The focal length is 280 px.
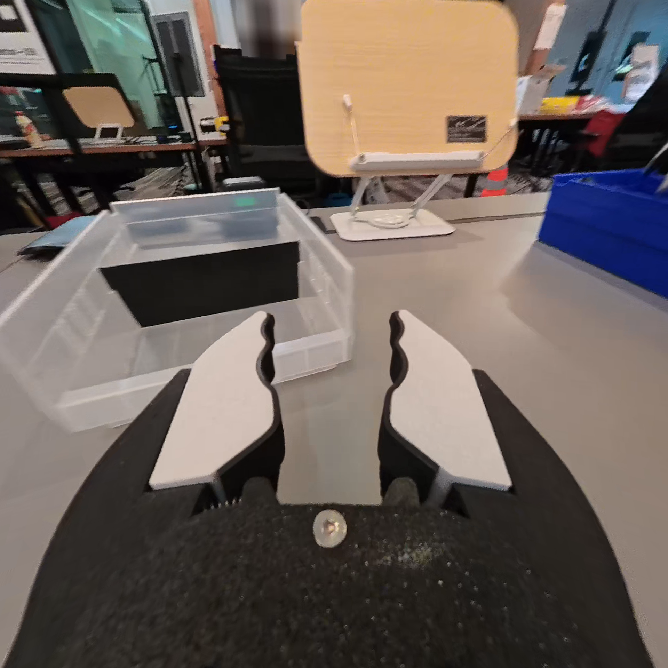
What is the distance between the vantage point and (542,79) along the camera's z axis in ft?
6.825

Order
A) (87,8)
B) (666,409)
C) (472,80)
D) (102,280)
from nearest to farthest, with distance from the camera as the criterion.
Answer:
(666,409) → (102,280) → (472,80) → (87,8)

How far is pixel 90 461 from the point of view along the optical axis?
0.200 m

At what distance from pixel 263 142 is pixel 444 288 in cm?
164.3

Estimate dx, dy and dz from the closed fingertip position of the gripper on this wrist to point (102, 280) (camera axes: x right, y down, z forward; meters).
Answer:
(-0.223, -0.042, 0.129)

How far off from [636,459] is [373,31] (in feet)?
1.920

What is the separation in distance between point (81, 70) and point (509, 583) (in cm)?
669.8

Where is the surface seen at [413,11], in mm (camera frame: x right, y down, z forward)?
(116, -470, 409)

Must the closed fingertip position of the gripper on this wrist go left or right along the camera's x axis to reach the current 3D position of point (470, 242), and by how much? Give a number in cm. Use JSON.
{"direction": "right", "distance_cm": 24.6}

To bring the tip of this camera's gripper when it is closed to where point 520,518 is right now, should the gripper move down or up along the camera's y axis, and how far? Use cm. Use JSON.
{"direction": "down", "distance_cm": 4.5}

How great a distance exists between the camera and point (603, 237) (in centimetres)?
40.1

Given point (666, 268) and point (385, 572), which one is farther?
point (666, 268)

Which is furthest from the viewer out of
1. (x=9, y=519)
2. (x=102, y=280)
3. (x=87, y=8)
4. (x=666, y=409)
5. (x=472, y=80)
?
(x=87, y=8)

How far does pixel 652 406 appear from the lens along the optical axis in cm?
22.6

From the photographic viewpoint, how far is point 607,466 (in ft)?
0.626

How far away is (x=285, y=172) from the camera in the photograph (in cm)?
165.7

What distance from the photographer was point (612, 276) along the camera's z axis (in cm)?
39.7

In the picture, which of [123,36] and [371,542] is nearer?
[371,542]

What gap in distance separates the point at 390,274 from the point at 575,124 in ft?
11.232

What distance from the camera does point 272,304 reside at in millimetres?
351

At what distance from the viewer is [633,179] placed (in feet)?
1.603

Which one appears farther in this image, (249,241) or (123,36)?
(123,36)

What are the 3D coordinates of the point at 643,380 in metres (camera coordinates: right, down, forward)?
(0.273, 0.041, 0.248)

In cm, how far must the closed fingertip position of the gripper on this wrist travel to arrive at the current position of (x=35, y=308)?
19.8

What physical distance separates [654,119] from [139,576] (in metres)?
3.458

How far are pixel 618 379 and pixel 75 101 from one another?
118.87 inches

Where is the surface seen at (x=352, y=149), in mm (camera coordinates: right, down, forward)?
(28, -278, 423)
